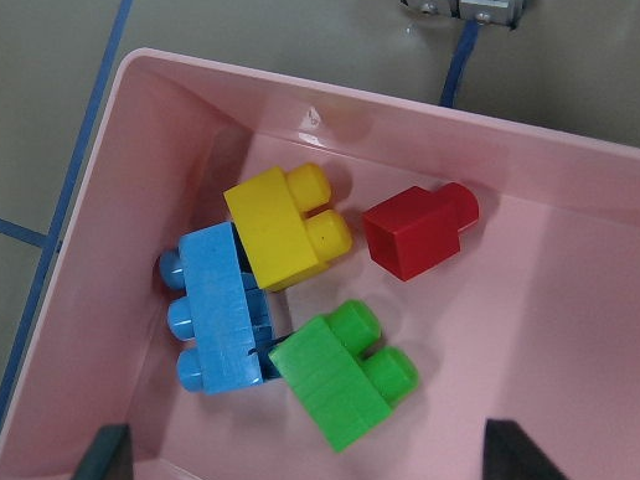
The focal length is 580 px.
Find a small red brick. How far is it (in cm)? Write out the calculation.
Position in the image: (418, 232)
Edges: (370, 253), (476, 200)
Span in pixels = √((476 - 370)² + (253 - 200)²) = 119 px
Physical span ≈ 6.3 cm
Depth = focal length × physical span / span in pixels = 580 × 6.3 / 119 = 30.7 cm
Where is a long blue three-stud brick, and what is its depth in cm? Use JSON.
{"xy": [220, 308], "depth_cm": 33.4}
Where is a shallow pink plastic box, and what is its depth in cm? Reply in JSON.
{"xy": [607, 303], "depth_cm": 29.5}
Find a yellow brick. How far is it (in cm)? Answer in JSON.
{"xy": [283, 227], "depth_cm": 32.7}
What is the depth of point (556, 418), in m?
0.297
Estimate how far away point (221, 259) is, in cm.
33.7
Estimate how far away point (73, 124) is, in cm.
43.4
